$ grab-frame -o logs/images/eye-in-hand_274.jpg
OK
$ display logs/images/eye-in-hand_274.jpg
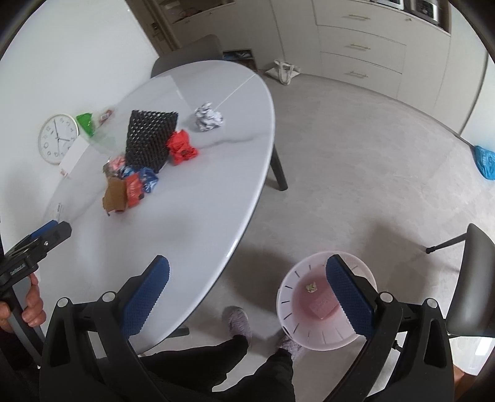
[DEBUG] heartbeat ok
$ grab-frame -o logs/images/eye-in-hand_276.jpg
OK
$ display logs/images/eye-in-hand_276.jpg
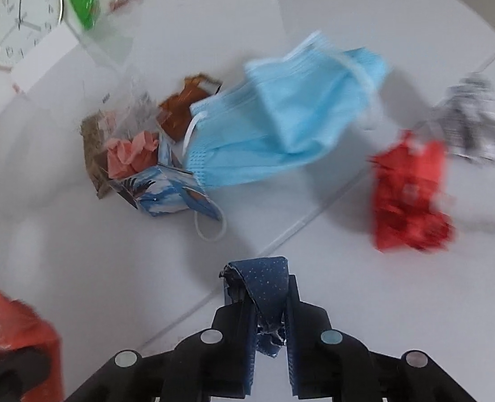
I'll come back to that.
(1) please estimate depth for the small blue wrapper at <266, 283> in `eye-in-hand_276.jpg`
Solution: It's about 10.7 cm away.
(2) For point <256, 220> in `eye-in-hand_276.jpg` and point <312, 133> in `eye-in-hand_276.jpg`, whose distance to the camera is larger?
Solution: Point <256, 220> in `eye-in-hand_276.jpg` is farther.
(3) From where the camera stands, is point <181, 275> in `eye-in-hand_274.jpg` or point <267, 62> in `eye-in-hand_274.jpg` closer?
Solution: Pretty sure it's point <181, 275> in `eye-in-hand_274.jpg`.
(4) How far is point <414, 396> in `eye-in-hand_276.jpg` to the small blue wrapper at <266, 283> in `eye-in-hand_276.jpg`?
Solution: It comes to 7.1 cm.
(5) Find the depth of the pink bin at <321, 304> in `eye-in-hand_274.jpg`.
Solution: The camera is 53.8 cm from the pink bin at <321, 304> in `eye-in-hand_274.jpg`.
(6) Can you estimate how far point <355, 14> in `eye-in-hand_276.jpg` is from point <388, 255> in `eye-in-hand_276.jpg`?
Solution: I get 29.5 cm.
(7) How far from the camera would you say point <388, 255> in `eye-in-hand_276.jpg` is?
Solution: It's 14.9 cm away.
